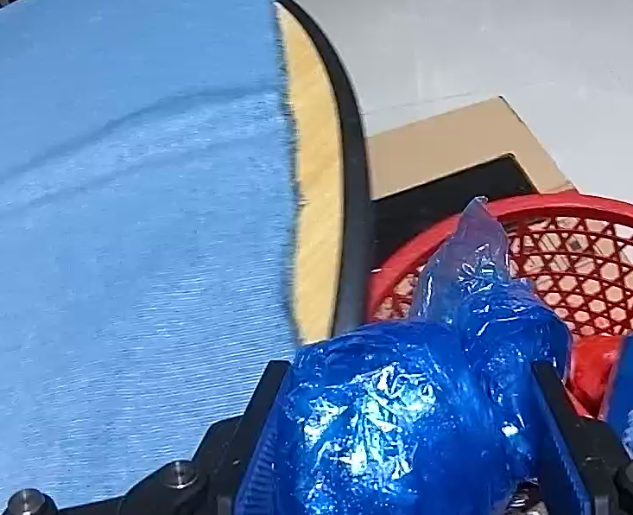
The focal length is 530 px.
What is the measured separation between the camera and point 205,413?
196 mm

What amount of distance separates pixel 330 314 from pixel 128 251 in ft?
0.37

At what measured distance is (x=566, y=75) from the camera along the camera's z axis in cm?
116.9

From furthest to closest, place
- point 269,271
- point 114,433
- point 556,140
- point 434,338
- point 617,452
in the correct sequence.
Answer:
point 556,140 > point 269,271 > point 114,433 > point 434,338 > point 617,452

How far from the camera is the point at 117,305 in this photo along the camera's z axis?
9.31 inches

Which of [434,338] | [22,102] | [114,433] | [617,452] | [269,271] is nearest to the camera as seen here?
[617,452]

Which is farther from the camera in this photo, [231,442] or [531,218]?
[531,218]

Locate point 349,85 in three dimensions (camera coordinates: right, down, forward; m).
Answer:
(0.017, -0.099, 0.296)

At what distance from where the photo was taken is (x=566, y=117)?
1087 mm

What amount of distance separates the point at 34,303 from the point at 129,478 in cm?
11.5

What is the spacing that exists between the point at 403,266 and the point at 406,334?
16.6cm

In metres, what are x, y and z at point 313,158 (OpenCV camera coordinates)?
(-0.002, -0.049, 0.262)

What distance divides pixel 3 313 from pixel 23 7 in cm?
51.0

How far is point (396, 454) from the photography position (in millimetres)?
91

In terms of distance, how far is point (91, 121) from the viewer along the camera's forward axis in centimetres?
33.4

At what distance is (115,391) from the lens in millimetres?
210

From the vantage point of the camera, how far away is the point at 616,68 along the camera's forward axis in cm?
115.1

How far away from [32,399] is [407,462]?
0.20 metres

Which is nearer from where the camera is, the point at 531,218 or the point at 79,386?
the point at 79,386

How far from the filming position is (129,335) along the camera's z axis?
8.86 inches

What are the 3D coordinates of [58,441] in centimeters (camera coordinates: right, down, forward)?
(-11.5, 7.9, 20.2)

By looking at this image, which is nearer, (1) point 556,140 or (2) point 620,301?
(2) point 620,301

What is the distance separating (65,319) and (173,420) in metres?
0.09
